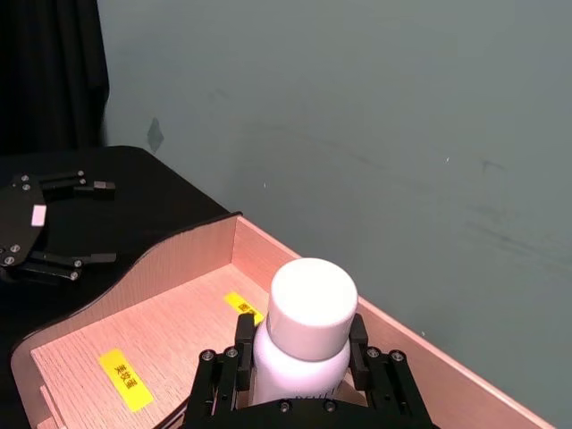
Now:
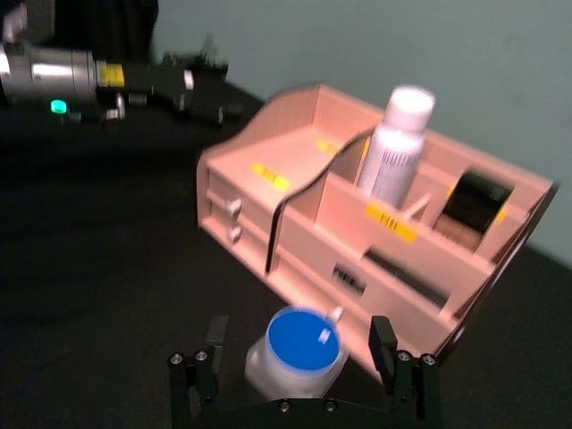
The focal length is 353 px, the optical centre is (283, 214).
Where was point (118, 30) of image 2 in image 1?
[61, 111]
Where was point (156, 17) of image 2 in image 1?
[107, 98]
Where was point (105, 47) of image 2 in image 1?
[47, 128]
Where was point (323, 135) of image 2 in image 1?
[243, 279]
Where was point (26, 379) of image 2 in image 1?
out of view
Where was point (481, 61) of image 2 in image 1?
[453, 182]
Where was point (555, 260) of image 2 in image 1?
out of view
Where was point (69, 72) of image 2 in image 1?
out of view
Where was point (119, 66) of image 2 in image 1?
out of view
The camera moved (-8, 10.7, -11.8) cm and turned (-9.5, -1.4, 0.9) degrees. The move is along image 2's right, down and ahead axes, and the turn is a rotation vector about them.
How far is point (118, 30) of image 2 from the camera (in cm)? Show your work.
Same point in image 1: (61, 111)
Lens distortion: small
Corrected for the turn = (61, 111) rotated by (9.5, 1.4, -0.9) degrees = (57, 50)
Shift in x = 57 - 118 = -61 px
Pixels from centre = 57 - 283 = -226 px
Depth = (focal length · move right - pixels from centre · move ahead) / shift = (353 · (-8) - (-226) · (-11.8)) / (-61) = (-2824 - 2666.8) / (-61) = -5490.8 / (-61) = 90.0 cm
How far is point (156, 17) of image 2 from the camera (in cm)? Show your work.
Same point in image 1: (107, 98)
Lens distortion: small
Corrected for the turn = (107, 98) rotated by (9.5, 1.4, -0.9) degrees = (103, 34)
Shift in x = 103 - 156 = -53 px
Pixels from centre = 103 - 283 = -180 px
Depth = (focal length · move right - pixels from centre · move ahead) / shift = (353 · (-8) - (-180) · (-11.8)) / (-53) = (-2824 - 2124) / (-53) = -4948 / (-53) = 93.4 cm
